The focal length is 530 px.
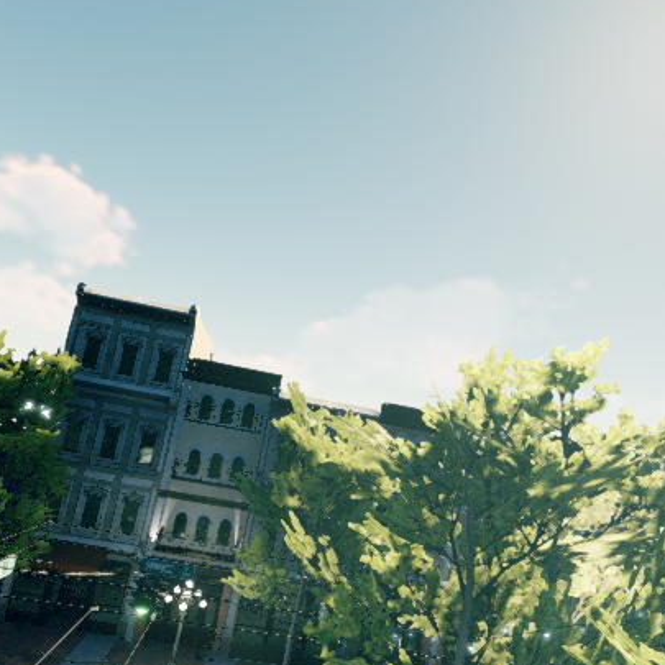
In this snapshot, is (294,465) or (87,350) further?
(87,350)

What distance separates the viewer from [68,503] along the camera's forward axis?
72.5ft

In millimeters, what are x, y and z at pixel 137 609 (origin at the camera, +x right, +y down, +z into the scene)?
(-5025, 7190, 12926)

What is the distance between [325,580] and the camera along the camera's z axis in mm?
8001

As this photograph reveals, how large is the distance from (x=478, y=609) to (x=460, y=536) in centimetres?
1382

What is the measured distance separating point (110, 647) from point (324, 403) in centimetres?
1316

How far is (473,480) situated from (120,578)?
1885 centimetres

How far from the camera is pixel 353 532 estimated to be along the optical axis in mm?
19178

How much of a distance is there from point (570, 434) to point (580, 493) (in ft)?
2.73

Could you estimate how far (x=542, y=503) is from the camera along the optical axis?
7421 mm

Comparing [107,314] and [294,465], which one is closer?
[294,465]

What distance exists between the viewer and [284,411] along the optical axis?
23.8 meters

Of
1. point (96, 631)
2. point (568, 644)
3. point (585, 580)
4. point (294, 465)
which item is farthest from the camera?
point (96, 631)

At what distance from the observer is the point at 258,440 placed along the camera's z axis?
2378 centimetres

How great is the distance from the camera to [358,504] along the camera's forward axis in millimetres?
21310

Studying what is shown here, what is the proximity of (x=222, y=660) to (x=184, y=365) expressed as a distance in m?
12.6

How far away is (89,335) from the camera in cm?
2367

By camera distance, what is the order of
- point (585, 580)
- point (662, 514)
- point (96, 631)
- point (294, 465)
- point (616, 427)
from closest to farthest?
point (616, 427), point (662, 514), point (585, 580), point (294, 465), point (96, 631)

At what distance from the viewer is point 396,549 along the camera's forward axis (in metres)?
8.57

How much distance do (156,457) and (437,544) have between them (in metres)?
18.6

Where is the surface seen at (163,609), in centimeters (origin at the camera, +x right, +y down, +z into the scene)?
(-728, 1203, 2163)

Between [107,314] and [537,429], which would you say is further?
[107,314]

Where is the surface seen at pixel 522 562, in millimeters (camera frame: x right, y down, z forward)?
(3139, 3838, 8369)
